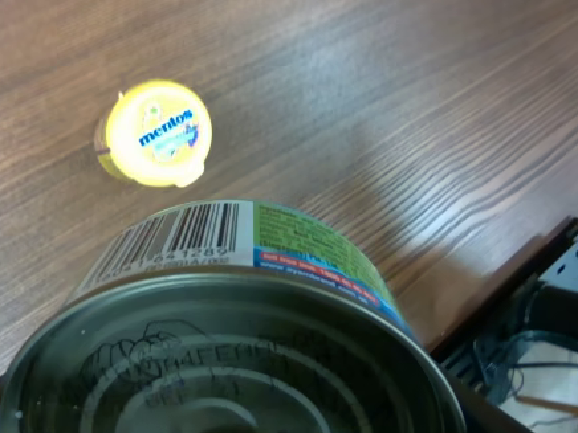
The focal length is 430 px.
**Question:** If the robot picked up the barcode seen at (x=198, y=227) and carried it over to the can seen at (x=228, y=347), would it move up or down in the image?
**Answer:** Down

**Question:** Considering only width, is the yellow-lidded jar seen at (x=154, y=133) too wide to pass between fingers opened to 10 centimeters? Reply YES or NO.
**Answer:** NO

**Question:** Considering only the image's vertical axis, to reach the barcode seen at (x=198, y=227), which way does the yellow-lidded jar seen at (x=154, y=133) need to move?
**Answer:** Down

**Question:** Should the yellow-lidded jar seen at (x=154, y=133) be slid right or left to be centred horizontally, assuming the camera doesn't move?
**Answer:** Right

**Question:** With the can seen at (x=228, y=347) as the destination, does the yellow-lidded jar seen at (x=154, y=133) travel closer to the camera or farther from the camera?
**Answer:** Closer

